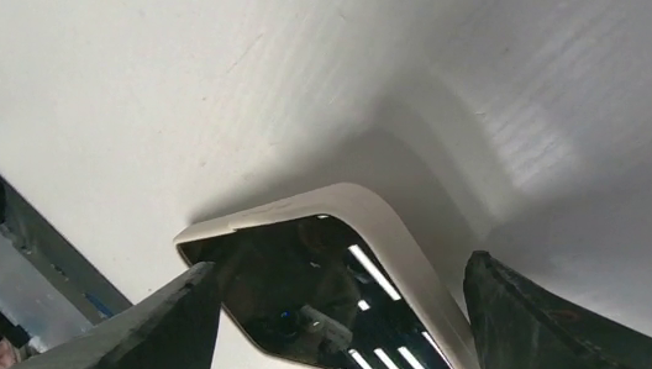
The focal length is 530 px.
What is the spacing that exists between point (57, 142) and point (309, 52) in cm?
19.8

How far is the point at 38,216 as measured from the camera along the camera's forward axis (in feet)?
1.29

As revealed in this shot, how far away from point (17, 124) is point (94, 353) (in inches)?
10.37

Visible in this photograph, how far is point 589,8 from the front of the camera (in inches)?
3.59

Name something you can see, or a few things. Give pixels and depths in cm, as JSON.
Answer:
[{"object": "flat cream-edged phone", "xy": [303, 281], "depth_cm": 16.9}]

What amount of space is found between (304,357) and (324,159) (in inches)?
3.32

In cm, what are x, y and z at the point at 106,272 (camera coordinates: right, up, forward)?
(-14.8, -6.0, 36.3)

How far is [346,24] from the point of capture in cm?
12.6

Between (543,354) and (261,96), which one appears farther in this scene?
(261,96)

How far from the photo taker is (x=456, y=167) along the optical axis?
0.423 feet

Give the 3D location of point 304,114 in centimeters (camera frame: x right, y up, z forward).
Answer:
(-0.6, 2.0, 15.2)

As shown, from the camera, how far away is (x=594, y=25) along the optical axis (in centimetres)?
9.2

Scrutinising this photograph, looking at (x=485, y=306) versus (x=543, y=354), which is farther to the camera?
(x=485, y=306)

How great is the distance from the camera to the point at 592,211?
0.370 ft

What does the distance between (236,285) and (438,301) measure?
0.09m

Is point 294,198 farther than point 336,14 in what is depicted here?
Yes

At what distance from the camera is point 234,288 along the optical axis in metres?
0.20

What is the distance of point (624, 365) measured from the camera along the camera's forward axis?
0.07 metres
